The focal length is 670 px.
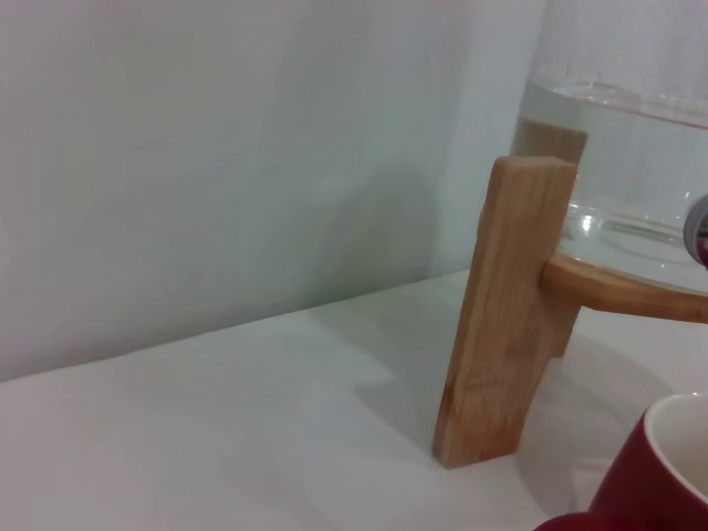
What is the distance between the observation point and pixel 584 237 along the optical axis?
27.5 cm

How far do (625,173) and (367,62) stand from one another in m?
0.186

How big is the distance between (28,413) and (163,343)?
9.4 centimetres

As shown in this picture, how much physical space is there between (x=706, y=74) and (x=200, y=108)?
22.8 centimetres

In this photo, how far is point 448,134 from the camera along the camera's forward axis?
46.6cm

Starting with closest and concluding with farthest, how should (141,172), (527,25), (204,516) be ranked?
(204,516) → (141,172) → (527,25)

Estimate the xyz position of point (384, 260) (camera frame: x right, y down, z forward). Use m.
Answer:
(0.027, -0.006, 0.476)

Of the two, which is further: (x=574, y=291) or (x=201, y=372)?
(x=201, y=372)

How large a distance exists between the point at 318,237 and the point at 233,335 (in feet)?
0.280

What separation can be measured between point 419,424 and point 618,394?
0.132m

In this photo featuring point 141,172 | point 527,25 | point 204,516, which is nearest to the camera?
point 204,516

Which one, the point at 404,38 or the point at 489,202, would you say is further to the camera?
the point at 404,38

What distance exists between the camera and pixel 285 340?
0.389 meters

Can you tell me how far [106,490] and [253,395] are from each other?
0.088 metres

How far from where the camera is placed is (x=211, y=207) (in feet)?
1.213

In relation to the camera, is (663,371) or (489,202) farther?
(663,371)

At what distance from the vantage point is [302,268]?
0.430 m

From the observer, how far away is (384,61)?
0.405m

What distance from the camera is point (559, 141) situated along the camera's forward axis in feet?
0.913

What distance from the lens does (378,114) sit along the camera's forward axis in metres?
0.419

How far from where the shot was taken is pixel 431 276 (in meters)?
0.519

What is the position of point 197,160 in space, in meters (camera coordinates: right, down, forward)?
(-0.078, -0.056, 0.353)

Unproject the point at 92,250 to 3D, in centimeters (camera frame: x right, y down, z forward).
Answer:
(-12.6, -0.9, 33.7)
